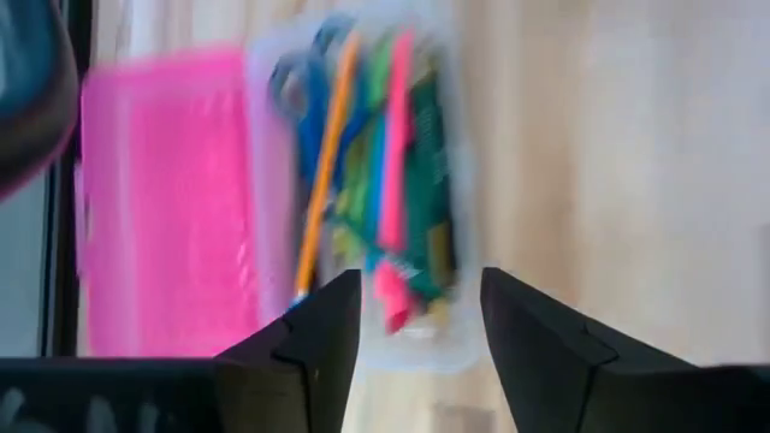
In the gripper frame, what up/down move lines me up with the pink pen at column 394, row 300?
68 mm down.
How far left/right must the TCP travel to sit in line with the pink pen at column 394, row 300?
7 mm to the left.
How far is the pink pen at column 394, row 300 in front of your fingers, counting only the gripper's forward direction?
105 mm.
